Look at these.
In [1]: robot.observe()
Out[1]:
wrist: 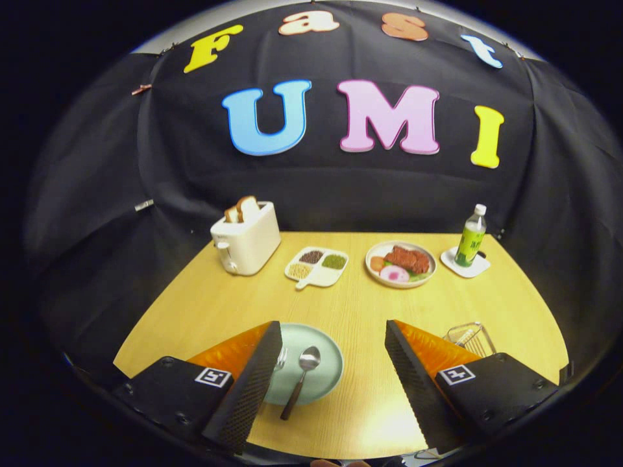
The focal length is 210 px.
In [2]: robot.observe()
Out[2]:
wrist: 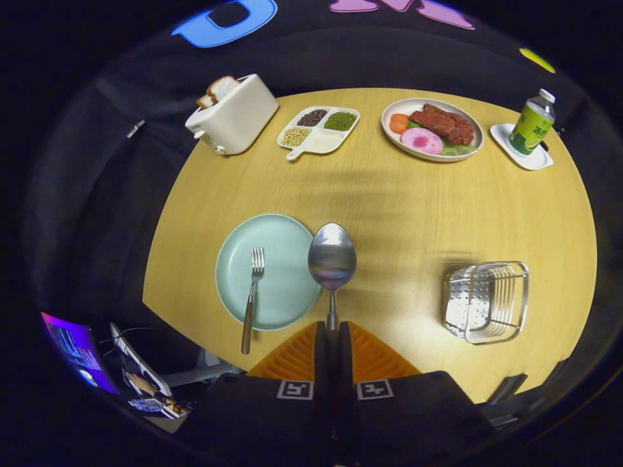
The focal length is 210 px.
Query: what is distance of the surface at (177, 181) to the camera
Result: 58.3 centimetres.
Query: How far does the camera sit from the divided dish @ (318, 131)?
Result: 40.9 centimetres.
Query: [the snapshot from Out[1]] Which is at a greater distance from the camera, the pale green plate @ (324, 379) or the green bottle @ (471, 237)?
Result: The green bottle.
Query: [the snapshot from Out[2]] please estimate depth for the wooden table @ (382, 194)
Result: 32.4 centimetres.
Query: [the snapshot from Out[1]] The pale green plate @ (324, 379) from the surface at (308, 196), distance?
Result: 67.7 centimetres.
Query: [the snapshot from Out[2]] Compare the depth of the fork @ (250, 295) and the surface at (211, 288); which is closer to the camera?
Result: The fork @ (250, 295).
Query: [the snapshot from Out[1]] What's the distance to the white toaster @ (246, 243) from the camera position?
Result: 56.5 centimetres.
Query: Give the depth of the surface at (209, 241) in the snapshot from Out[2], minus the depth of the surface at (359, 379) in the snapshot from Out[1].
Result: 14.6 centimetres.
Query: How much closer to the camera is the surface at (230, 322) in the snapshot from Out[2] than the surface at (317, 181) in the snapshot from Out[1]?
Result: 40.9 centimetres.
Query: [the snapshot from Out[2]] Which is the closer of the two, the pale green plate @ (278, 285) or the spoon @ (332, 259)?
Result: The spoon.
